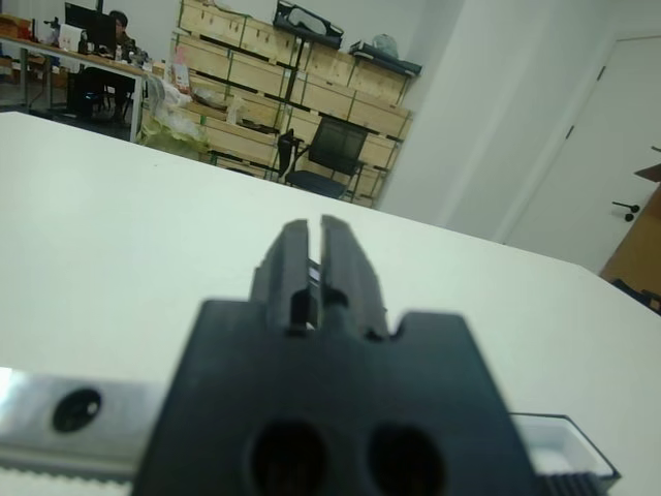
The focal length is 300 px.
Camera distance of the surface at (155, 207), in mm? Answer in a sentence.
The surface at (155, 207) appears at a camera distance of 386 mm.

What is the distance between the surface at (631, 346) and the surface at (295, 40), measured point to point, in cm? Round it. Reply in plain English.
Straight-line distance, the surface at (631, 346) to the surface at (295, 40): 302 cm.

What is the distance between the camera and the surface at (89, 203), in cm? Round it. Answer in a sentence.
The surface at (89, 203) is at a depth of 34 cm.

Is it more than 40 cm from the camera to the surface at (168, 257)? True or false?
false

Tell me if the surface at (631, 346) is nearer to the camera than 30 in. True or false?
true

